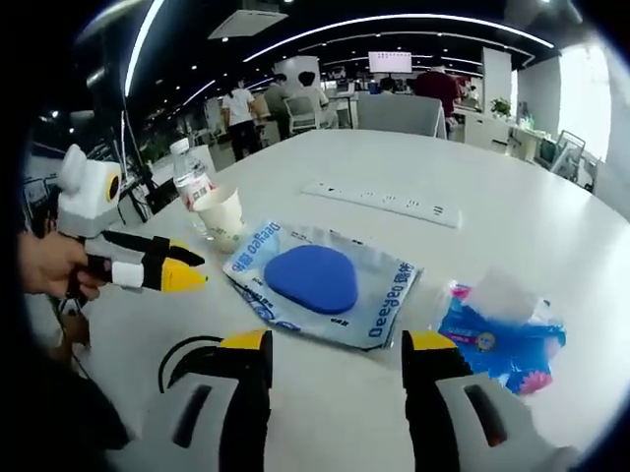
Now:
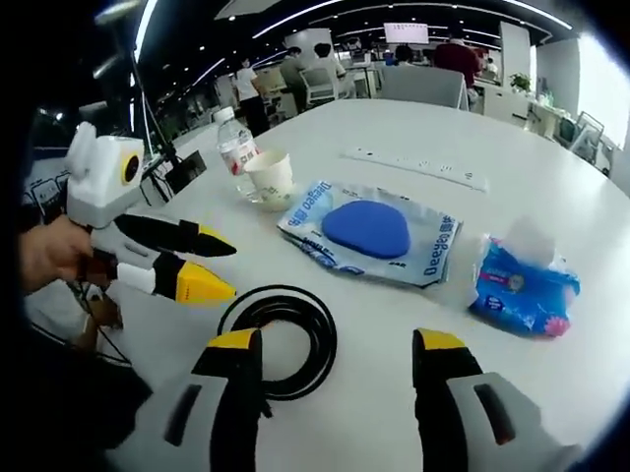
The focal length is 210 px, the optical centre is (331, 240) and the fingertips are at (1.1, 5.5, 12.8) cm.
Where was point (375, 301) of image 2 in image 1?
[317, 360]
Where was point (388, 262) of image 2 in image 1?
[330, 318]
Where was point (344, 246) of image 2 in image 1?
[285, 297]
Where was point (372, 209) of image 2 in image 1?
[320, 255]
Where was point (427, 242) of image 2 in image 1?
[378, 295]
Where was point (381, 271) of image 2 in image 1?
[320, 329]
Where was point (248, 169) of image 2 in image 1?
[197, 208]
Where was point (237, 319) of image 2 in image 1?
[175, 368]
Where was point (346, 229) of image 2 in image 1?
[289, 278]
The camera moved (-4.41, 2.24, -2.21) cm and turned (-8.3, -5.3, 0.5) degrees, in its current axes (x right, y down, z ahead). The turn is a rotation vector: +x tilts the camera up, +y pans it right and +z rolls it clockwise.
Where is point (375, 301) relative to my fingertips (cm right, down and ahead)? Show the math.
In image 1: (317, 360)
Lens distortion: too large to triangulate
Depth: about 20.0 cm
Right of the camera: about 4.3 cm
Down from the camera: about 6.1 cm
Offset = (right, down, depth) - fingertips = (4.3, 6.1, 20.0) - (1.1, 5.5, 12.8) = (3.2, 0.6, 7.2) cm
Would the fingertips close on that exact spot? no
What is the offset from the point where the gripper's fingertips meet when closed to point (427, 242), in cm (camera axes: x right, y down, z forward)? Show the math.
In image 1: (378, 295)
Lens distortion: too large to triangulate
Depth: about 21.9 cm
Right of the camera: about 10.8 cm
Down from the camera: about 0.2 cm
Offset = (right, down, depth) - fingertips = (10.8, 0.2, 21.9) - (1.1, 5.5, 12.8) = (9.7, -5.3, 9.1) cm
Would the fingertips close on that exact spot? no
